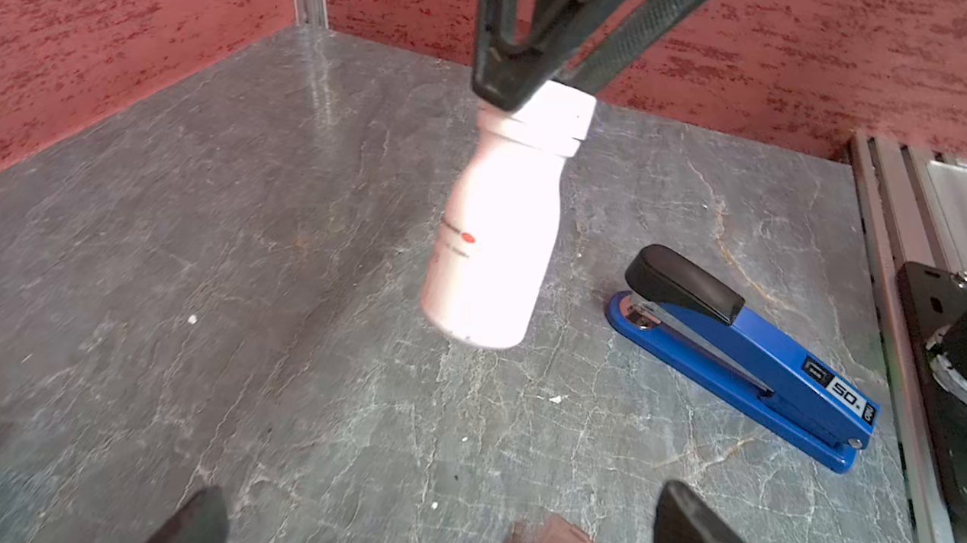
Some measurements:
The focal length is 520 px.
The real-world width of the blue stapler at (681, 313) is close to 5.2 centimeters.
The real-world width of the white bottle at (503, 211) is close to 3.1 centimeters.
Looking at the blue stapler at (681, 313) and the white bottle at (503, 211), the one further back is the blue stapler.
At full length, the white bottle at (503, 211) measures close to 6.9 centimeters.
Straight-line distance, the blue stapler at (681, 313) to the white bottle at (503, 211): 22.9 centimeters.
